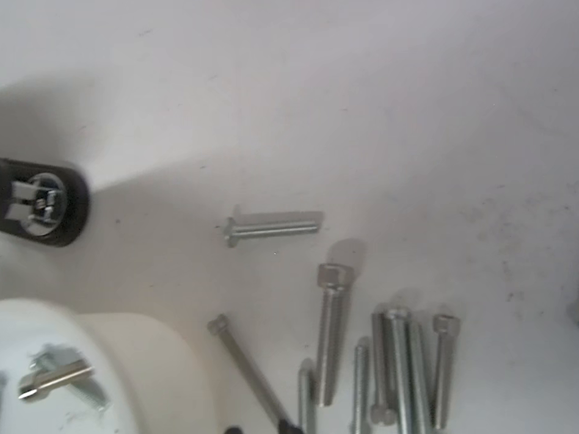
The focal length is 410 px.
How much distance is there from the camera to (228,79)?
0.177 m

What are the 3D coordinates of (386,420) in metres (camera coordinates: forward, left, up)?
(0.147, -0.033, -0.066)

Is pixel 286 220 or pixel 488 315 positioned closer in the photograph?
pixel 488 315

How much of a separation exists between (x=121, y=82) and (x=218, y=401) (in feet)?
0.471

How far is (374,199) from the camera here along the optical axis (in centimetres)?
15.7

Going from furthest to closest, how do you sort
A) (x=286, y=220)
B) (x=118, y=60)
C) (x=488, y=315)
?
(x=118, y=60) > (x=286, y=220) > (x=488, y=315)

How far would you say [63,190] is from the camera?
18.5 centimetres

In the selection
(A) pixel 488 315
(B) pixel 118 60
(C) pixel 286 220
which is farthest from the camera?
(B) pixel 118 60

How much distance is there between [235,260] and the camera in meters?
0.169

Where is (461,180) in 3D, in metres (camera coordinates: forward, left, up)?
(0.150, -0.059, 0.012)

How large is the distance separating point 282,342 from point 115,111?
5.02 inches

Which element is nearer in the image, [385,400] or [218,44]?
[385,400]

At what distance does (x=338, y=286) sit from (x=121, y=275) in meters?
0.100

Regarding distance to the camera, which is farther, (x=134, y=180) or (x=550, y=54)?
(x=134, y=180)

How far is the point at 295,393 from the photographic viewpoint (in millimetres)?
158

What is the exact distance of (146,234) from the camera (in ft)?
0.593

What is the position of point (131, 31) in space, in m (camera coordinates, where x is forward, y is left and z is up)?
(0.194, 0.077, 0.084)

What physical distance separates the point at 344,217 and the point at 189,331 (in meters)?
0.079

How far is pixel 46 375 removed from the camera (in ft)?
0.598

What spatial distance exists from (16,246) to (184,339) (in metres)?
0.108

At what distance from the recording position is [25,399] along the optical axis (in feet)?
0.603

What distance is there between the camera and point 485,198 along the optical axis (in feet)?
0.485

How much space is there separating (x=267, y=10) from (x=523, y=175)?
0.116 metres
